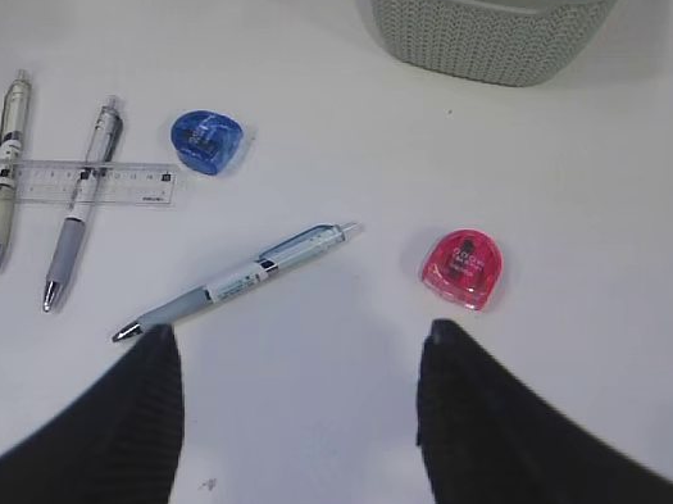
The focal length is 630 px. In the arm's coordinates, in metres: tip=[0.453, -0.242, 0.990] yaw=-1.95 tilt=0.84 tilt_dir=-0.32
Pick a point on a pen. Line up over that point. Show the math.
Pen: pixel (235, 281)
Spot straight below the gripper: (316, 430)
Gap right in the image ≈ -0.043 m
Gap up in the image ≈ 0.078 m
Image right, in the arm's axes = (cos(yaw), sin(yaw)) = (cos(-1.95), sin(-1.95)) = (-0.370, -0.929)
Image up, in the arm's axes = (-sin(yaw), cos(yaw)) = (0.929, -0.370)
Move = gap right × image right + gap up × image up = -0.043 × (-0.370, -0.929) + 0.078 × (0.929, -0.370) = (0.088, 0.011) m
Target = tip + move = (0.453, -0.242) + (0.088, 0.011) = (0.541, -0.231) m
Distance to move = √(0.088² + 0.011²) = 0.089 m
Lined up to begin with (within 0.02 m)? 0.089 ≥ 0.02, so no
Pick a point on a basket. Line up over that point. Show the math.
Basket: pixel (492, 21)
Spot straight below the gripper: (316, 430)
Gap right in the image ≈ 0.104 m
Gap up in the image ≈ 0.212 m
Image right, in the arm's axes = (cos(yaw), sin(yaw)) = (cos(-1.95), sin(-1.95)) = (-0.370, -0.929)
Image up, in the arm's axes = (-sin(yaw), cos(yaw)) = (0.929, -0.370)
Move = gap right × image right + gap up × image up = 0.104 × (-0.370, -0.929) + 0.212 × (0.929, -0.370) = (0.158, -0.175) m
Target = tip + move = (0.453, -0.242) + (0.158, -0.175) = (0.611, -0.417) m
Distance to move = √(0.158² + (-0.175)²) = 0.236 m
Lined up to begin with (within 0.02 m)? 0.236 ≥ 0.02, so no
